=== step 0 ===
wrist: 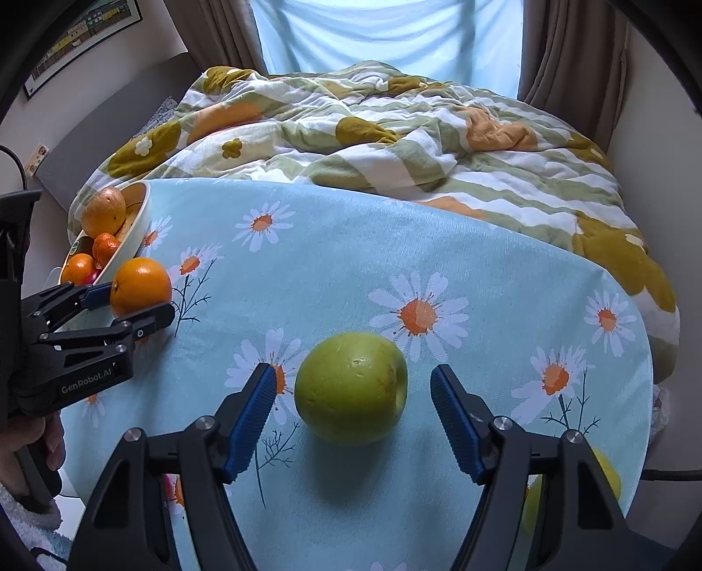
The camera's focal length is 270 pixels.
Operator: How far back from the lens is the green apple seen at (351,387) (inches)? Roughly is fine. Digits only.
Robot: 4
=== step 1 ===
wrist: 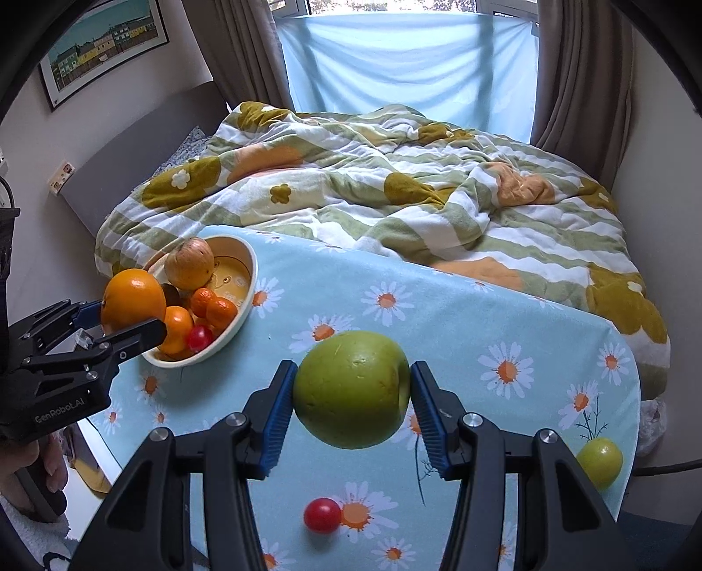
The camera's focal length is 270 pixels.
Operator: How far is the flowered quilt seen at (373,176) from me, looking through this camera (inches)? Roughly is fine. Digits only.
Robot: 26
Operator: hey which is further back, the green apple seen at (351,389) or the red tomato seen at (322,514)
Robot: red tomato
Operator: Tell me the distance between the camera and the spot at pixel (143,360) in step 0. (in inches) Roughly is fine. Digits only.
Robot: 7
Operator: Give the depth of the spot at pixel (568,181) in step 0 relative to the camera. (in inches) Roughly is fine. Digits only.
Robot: 17
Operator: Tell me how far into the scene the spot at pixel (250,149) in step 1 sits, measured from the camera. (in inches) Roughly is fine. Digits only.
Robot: 30
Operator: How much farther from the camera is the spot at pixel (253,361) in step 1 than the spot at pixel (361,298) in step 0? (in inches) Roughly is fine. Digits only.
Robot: 4
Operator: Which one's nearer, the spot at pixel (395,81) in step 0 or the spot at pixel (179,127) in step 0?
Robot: spot at pixel (179,127) in step 0
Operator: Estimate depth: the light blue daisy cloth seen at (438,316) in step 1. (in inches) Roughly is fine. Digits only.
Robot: 11
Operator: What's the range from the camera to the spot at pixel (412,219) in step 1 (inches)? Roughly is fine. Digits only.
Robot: 20
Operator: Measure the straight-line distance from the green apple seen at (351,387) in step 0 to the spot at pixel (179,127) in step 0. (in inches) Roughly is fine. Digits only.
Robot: 39
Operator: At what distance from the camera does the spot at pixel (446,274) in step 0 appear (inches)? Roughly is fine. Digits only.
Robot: 7
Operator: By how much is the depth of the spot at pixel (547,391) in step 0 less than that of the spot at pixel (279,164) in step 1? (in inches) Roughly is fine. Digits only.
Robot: 27
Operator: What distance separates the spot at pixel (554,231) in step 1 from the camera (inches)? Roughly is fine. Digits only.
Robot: 22
